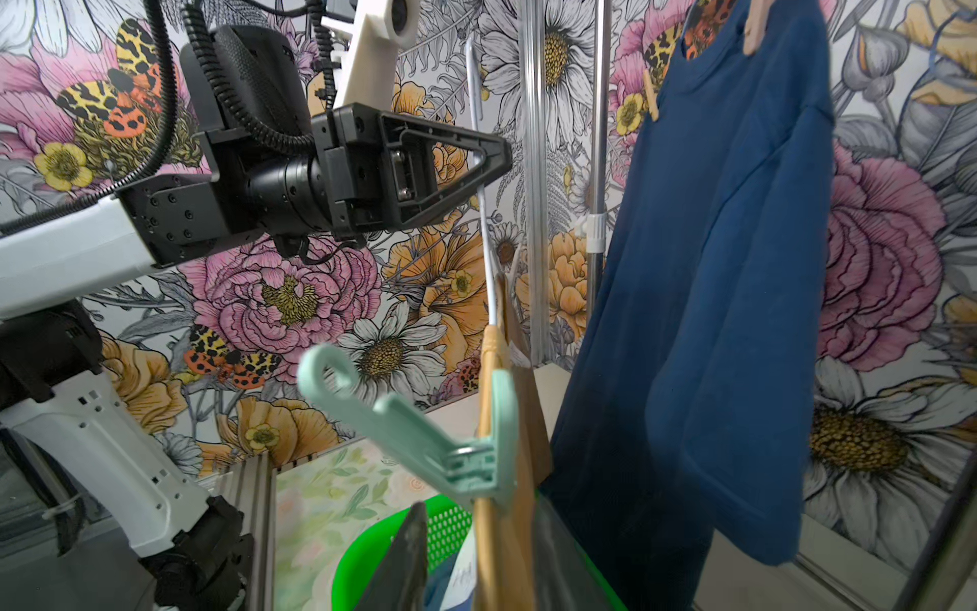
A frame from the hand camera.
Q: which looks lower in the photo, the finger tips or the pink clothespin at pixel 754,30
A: the finger tips
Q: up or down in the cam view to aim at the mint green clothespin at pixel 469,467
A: up
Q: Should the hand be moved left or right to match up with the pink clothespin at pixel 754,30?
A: right
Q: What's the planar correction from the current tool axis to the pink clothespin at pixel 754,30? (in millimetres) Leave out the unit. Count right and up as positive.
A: 153, 138
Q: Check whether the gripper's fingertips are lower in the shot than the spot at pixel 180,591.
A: no
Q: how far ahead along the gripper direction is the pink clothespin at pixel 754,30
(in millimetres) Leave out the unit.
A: 179
